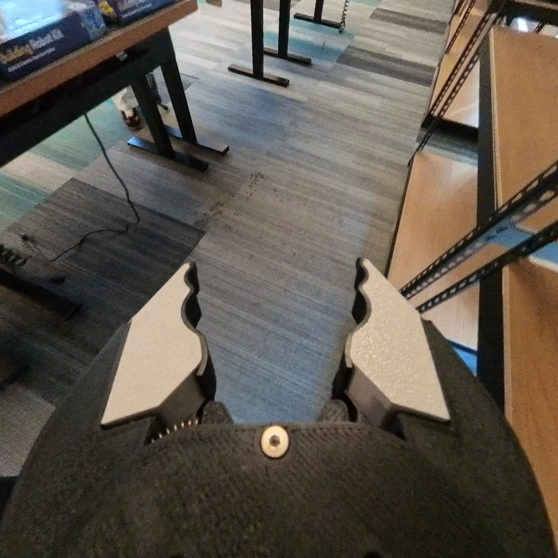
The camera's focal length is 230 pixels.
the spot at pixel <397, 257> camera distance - 1132mm.
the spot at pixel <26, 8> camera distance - 598mm.
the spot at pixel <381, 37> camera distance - 2595mm.
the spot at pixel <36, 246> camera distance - 1156mm.
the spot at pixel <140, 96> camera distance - 1188mm.
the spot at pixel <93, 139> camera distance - 1547mm.
